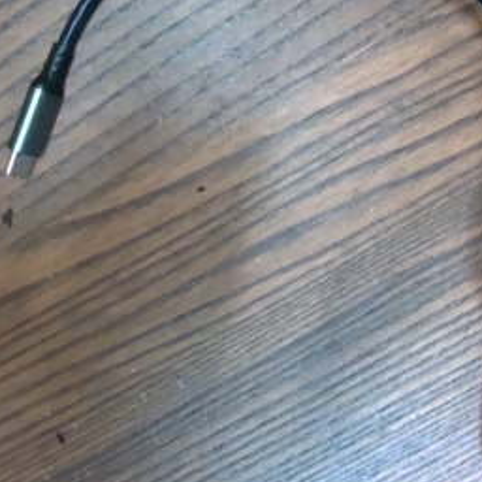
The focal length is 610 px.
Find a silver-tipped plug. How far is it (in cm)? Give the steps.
Location: (40, 110)
Endpoints: (16, 175), (48, 91)
Apparent span = sqrt((48 - 16)^2 + (175 - 91)^2) = 90 px
True span ≈ 2.9 cm
Distance from the camera = focal length * true span / apparent span = 610 * 2.9 / 90 = 19.7 cm
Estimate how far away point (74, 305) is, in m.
0.20
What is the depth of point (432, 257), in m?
0.21
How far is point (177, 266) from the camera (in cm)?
20.1
